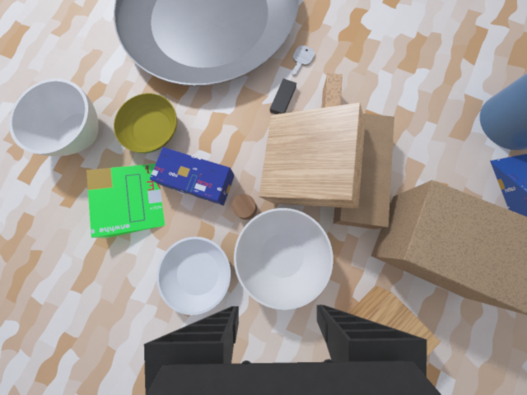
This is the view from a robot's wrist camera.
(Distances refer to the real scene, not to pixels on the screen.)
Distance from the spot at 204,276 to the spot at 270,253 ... 8.4 cm
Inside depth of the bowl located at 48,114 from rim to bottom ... 4.5 cm
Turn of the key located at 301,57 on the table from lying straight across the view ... 62°
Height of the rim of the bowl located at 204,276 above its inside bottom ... 1.6 cm
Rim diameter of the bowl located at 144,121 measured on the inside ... 8.1 cm
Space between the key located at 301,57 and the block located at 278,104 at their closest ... 1.5 cm
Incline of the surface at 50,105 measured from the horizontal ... 63°
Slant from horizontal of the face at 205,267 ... 0°
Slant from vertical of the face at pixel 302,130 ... 64°
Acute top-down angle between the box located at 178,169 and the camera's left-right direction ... 18°
